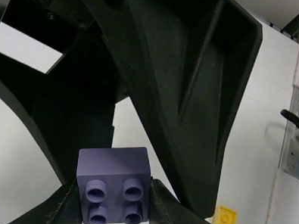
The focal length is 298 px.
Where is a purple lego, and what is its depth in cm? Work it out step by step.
Pixel: (113, 186)
Edge pixels: (113, 148), (115, 222)
Apparent span = √((115 - 113)² + (222 - 148)²) = 74 px
Real span ≈ 3.4 cm
Depth = focal length × real span / apparent span = 298 × 3.4 / 74 = 13.7 cm
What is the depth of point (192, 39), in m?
0.11
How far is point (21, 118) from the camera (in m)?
0.17
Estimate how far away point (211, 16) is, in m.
0.11
